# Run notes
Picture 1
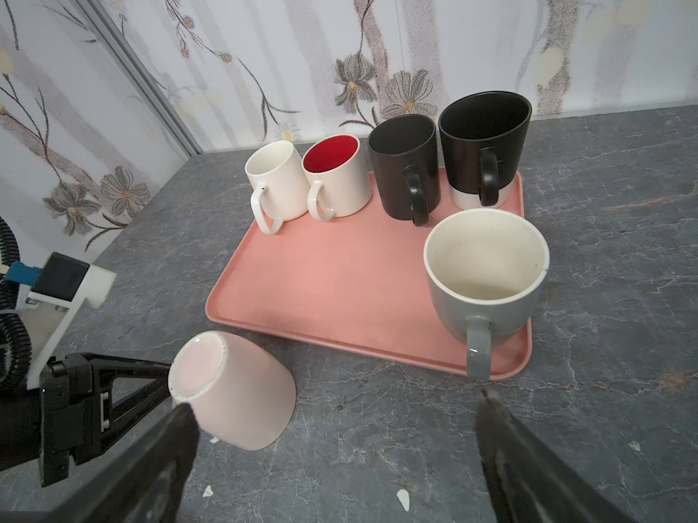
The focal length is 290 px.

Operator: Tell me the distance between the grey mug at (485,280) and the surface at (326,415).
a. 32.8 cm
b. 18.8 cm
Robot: b
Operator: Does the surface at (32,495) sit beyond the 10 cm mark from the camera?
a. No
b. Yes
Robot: b
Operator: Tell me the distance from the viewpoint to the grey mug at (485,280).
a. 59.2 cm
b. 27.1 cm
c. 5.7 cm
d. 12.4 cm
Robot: b
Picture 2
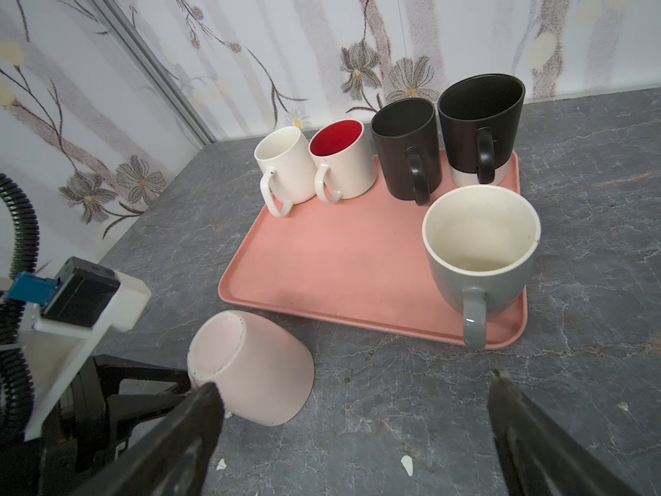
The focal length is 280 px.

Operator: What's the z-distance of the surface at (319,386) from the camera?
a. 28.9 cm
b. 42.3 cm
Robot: a
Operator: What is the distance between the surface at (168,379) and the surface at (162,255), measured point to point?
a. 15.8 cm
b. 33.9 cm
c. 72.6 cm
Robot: b
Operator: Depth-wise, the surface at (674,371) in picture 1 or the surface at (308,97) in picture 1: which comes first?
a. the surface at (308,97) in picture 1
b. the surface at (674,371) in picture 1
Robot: b
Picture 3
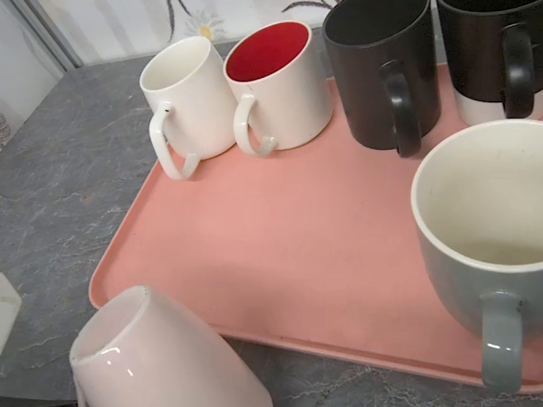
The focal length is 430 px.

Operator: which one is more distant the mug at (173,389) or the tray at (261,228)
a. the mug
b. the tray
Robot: b
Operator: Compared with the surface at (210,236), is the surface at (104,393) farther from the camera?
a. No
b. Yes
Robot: a
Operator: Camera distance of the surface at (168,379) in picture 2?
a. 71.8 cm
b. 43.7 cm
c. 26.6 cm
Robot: c
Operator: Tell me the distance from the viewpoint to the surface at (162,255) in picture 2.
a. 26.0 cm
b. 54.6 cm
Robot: b
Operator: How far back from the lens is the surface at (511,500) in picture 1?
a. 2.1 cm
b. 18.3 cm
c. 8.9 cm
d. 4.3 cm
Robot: c
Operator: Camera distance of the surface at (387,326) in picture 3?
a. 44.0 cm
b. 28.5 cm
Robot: b
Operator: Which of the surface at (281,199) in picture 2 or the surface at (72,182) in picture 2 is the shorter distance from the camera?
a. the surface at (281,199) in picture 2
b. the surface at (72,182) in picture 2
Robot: a
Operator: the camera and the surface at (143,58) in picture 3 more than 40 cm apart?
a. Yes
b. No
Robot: a
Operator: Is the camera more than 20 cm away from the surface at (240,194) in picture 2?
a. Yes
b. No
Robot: a
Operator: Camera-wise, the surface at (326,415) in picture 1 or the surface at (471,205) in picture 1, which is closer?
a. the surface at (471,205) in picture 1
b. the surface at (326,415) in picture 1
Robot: b
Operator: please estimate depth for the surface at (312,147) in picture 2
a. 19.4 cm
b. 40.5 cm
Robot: b
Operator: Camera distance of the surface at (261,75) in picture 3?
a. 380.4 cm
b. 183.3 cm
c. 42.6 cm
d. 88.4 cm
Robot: c
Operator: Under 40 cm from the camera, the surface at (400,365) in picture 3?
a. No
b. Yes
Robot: b
